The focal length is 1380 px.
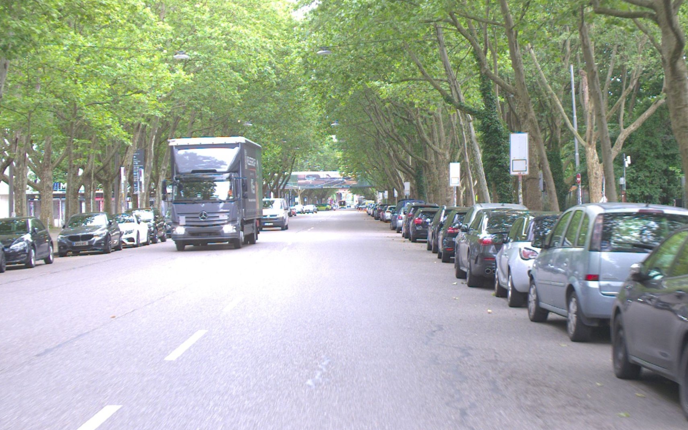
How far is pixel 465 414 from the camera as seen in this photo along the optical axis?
9.94 metres

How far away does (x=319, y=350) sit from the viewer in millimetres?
14173

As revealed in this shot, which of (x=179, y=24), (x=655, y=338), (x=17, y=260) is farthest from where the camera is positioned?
(x=179, y=24)

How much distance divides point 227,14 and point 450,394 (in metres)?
61.1

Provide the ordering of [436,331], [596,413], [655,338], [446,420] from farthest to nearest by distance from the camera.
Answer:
[436,331], [655,338], [596,413], [446,420]

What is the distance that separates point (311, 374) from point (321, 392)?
122 centimetres

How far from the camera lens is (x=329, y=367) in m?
12.6

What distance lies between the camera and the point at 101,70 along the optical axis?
57575mm

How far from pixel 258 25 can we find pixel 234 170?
30855 millimetres

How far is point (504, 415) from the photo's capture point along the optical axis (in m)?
10.0

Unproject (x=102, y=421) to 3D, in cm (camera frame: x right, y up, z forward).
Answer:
(-169, -144, 965)

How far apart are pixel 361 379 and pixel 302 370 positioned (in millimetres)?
885

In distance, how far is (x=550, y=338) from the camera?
1635 centimetres

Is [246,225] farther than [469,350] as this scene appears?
Yes

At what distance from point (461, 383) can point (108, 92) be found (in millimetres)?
44478

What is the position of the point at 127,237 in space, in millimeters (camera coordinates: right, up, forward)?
(-7524, -782, 47955)

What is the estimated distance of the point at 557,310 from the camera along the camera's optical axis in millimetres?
17785

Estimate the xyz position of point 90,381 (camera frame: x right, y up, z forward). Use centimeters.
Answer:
(-214, -140, 1167)

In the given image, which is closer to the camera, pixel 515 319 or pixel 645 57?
pixel 515 319

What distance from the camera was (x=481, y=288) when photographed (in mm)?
25820

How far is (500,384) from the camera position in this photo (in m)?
11.9

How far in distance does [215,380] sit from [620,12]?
14.9 m

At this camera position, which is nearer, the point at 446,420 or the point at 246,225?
the point at 446,420
